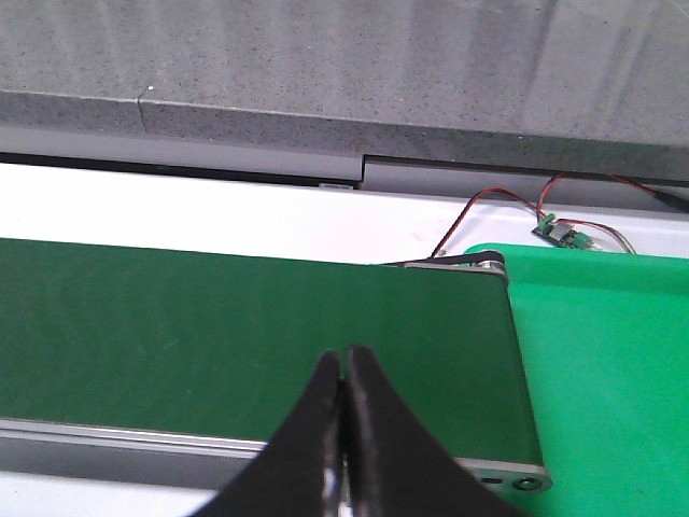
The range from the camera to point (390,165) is 23 in.
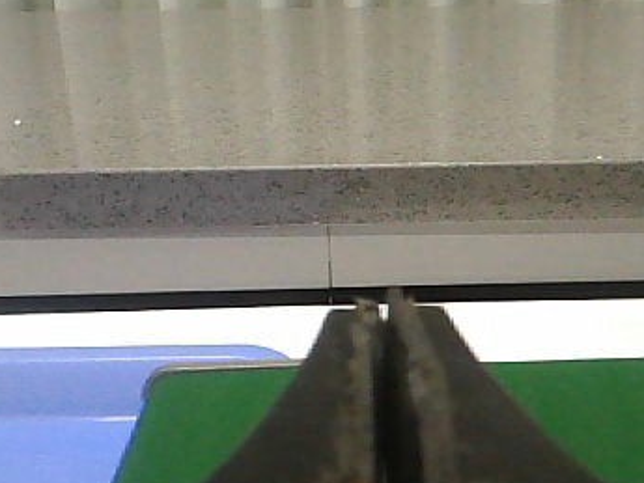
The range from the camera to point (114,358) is 19 in.
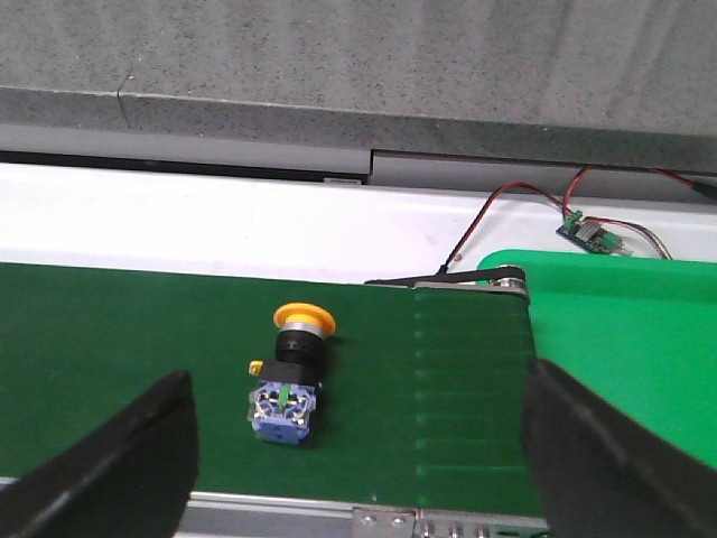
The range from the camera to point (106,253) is 19 in.
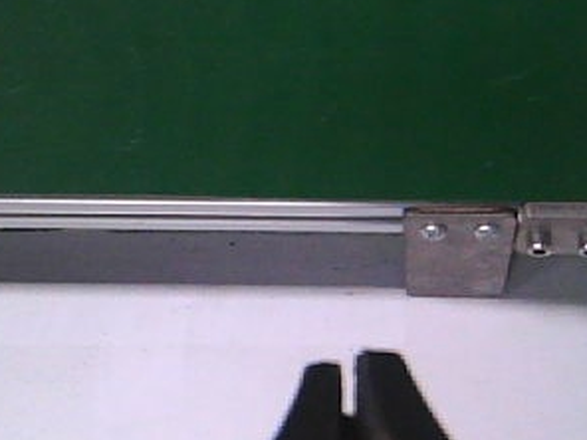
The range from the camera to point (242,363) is 13 in.
